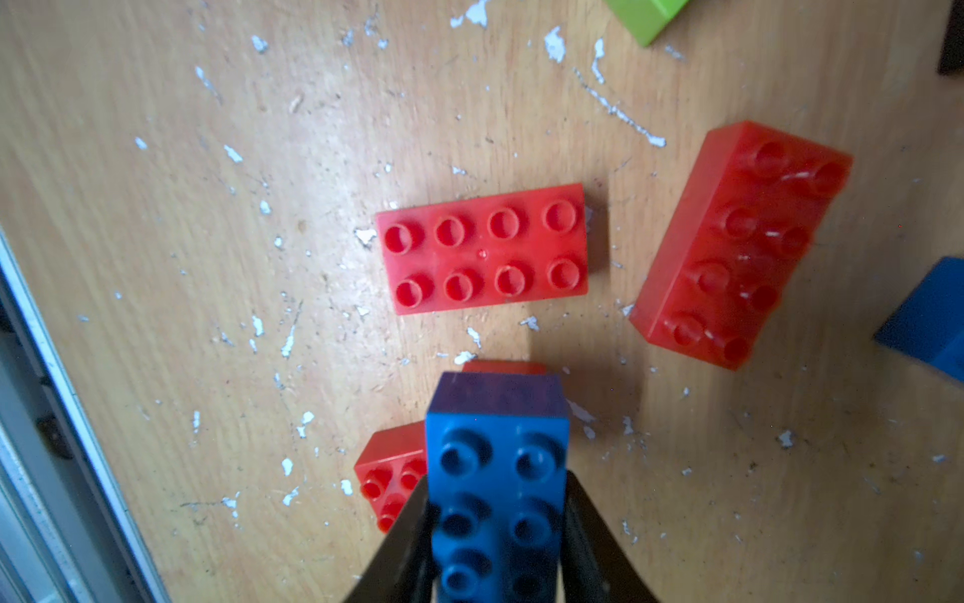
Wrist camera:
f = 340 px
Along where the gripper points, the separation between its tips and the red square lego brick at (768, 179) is 3.0cm.
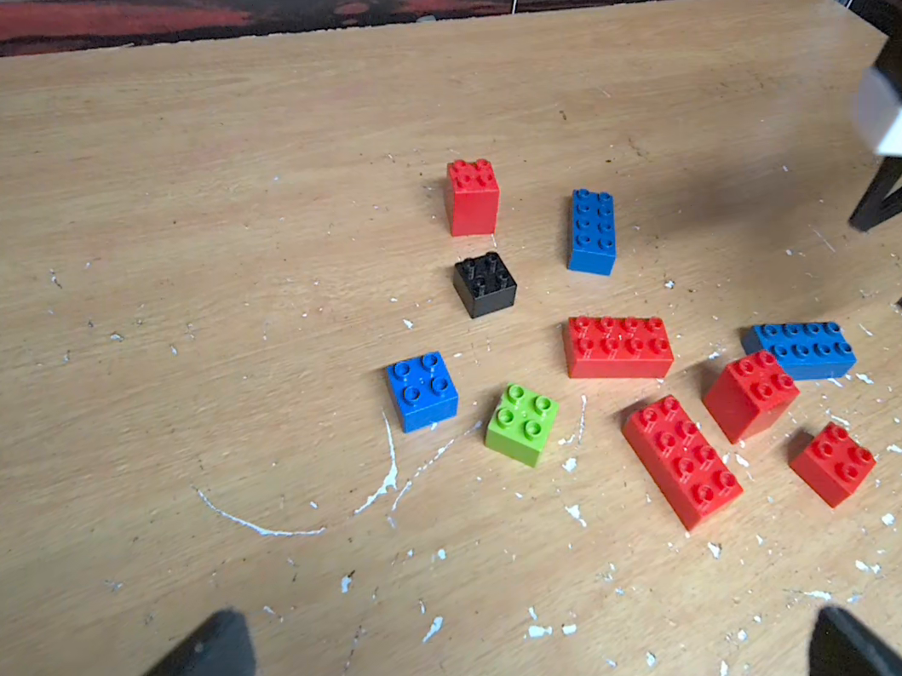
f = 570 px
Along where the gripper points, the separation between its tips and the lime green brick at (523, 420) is 19.2cm.
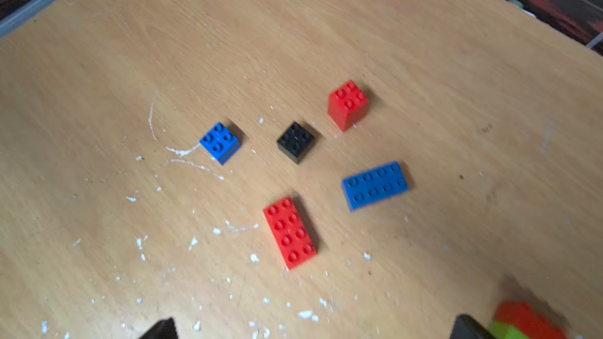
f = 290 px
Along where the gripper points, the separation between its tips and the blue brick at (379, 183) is 20.0cm.
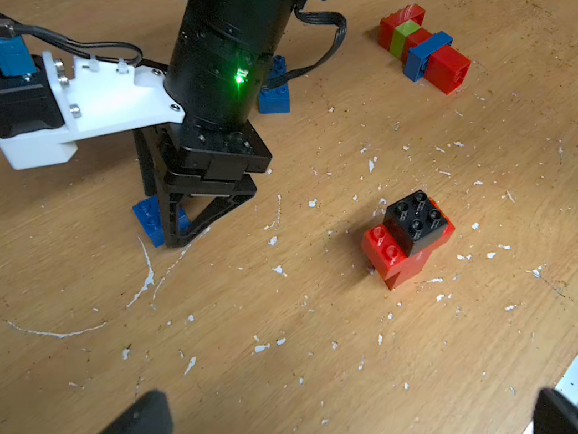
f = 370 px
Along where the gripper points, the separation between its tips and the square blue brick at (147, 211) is 19.6cm.
